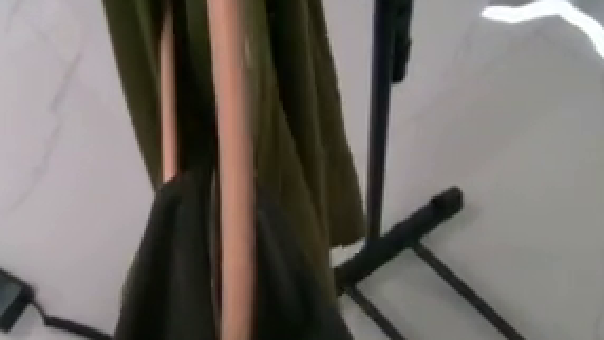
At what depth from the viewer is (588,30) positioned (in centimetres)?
151.2

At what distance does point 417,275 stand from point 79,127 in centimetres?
73.4

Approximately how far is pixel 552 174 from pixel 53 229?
36.49 inches

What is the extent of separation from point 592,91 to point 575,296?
0.433 meters

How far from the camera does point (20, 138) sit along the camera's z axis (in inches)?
54.33

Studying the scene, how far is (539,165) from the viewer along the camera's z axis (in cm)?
135.9

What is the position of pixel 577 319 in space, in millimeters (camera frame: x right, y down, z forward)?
(428, 242, 1185)

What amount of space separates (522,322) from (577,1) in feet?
2.296

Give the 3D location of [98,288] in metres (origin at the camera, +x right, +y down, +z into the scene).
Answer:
(-0.368, 0.214, 1.183)

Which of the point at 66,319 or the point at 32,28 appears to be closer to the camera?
the point at 66,319

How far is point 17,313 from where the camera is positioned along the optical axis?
1.145 m

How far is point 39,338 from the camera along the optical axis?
3.703ft

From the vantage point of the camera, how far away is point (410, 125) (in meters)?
1.418

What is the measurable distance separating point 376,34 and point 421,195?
1.815 ft

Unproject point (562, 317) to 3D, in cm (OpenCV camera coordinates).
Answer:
(40.6, 23.9, 118.6)

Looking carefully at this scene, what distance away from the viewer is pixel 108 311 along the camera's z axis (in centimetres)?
116.5

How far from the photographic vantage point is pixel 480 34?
60.71 inches

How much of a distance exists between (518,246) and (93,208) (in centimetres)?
76.6

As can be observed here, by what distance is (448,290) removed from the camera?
1.193 metres
